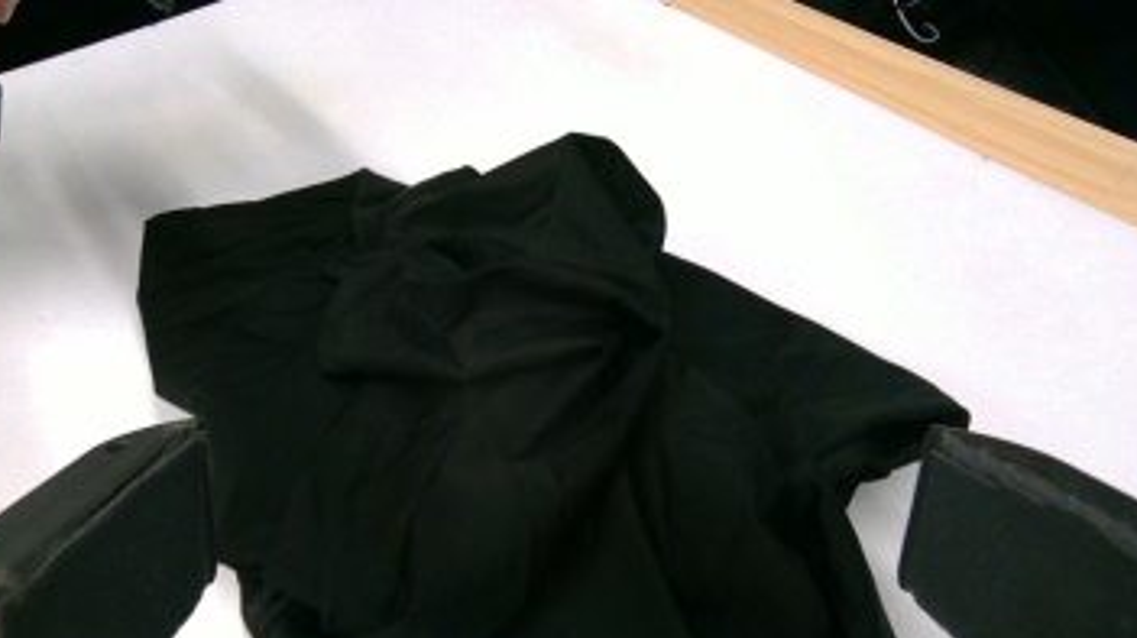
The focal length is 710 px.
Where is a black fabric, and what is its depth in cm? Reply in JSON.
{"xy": [545, 442], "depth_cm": 18.1}
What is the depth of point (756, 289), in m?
0.28
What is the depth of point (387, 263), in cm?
23.4
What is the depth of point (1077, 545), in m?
0.07
